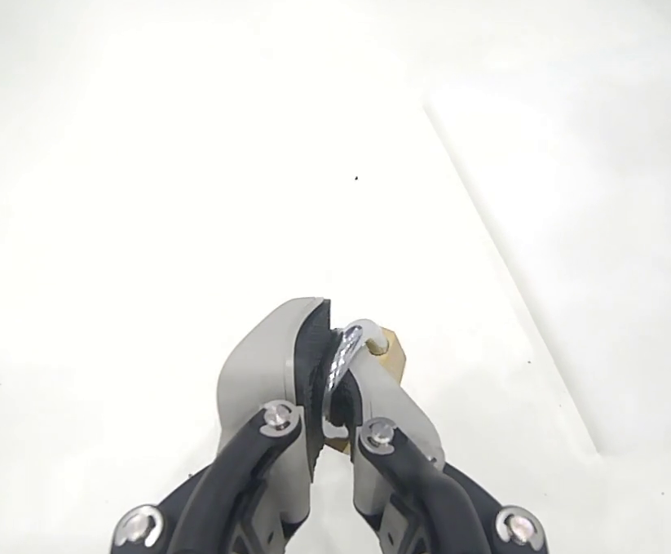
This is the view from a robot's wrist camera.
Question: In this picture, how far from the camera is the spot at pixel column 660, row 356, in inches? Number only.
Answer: 6.8

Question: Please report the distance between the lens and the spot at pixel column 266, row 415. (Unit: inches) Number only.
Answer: 3.1

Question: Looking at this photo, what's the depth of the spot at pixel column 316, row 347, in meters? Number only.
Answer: 0.101

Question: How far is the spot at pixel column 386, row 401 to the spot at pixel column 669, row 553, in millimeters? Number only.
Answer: 167

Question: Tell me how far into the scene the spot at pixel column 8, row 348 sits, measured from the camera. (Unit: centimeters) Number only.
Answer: 17.5

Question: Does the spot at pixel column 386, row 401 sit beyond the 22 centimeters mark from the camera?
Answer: no

